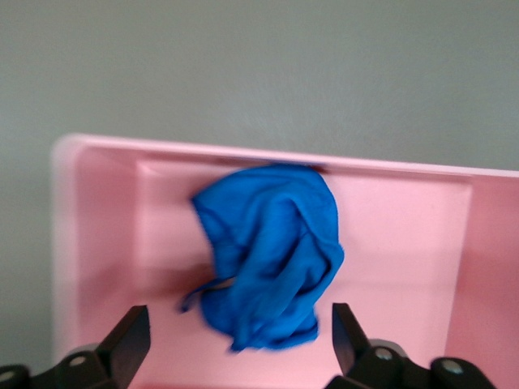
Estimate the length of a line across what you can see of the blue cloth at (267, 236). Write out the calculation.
Actual size ≈ 15.2 cm
Opposite edges: (258, 348), (273, 165)
Size in pixels = √((273 − 258)² + (348 − 165)²) = 184 px
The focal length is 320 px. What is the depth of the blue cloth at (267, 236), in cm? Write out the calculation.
Depth = focal length × actual size / size in pixels = 320 × 15.2 / 184 = 26.4 cm
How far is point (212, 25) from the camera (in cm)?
26.1
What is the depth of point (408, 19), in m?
0.265
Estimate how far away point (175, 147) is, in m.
0.198
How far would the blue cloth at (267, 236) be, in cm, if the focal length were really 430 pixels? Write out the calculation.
Depth = focal length × actual size / size in pixels = 430 × 15.2 / 184 = 35.5 cm
